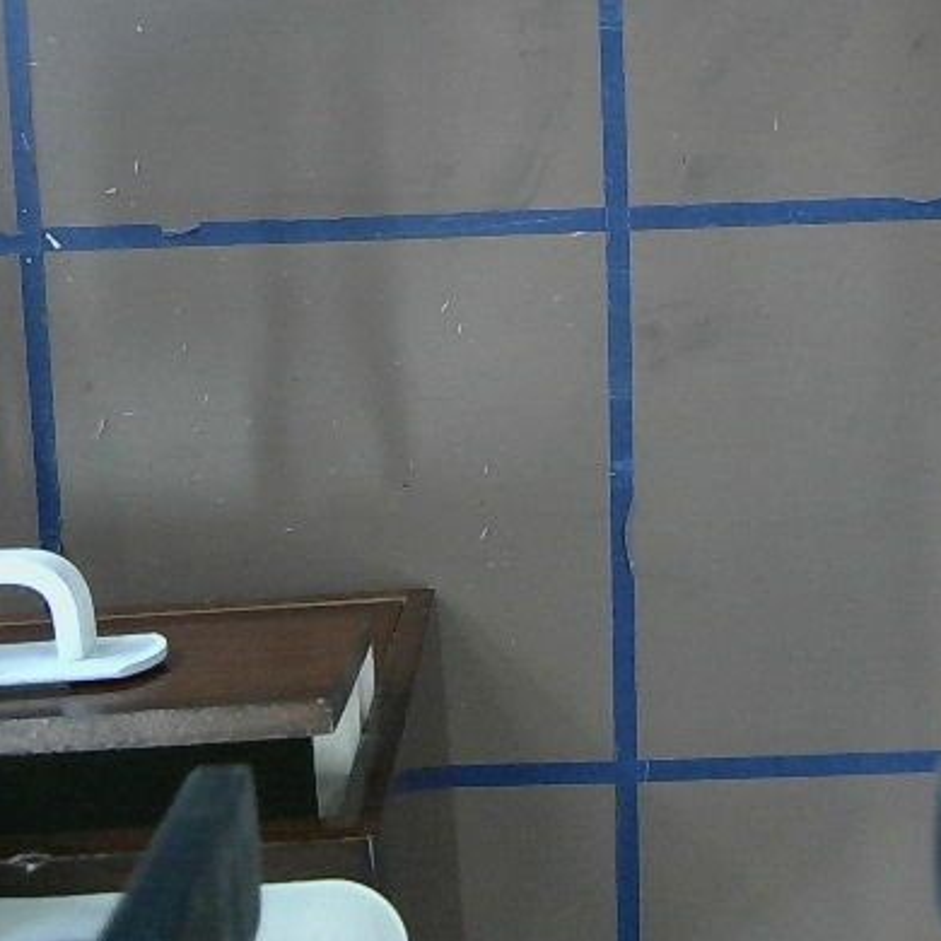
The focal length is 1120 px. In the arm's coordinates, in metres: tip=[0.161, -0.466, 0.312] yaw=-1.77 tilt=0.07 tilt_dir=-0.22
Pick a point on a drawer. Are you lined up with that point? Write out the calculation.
Drawer: at (92, 732)
Spot straight below the gripper: (539, 493)
Offset right in the picture ~ -0.127 m
Offset up in the picture ~ -0.040 m
Picture right, in the arm's axes = (cos(yaw), sin(yaw)) = (cos(-1.77), sin(-1.77)) = (-0.198, -0.980)
Picture up, in the arm's axes = (-sin(yaw), cos(yaw)) = (0.980, -0.198)
Move = offset right * picture right + offset up * picture up = -0.127 * (-0.198, -0.980) + (-0.040) * (0.980, -0.198) = (-0.014, 0.132) m
New position = tip + move = (0.161, -0.466) + (-0.014, 0.132) = (0.147, -0.334) m
Length of the move = sqrt((-0.014)**2 + 0.132**2) = 0.133 m
Lined up (within 0.02 m)? 0.133 >= 0.02, so no
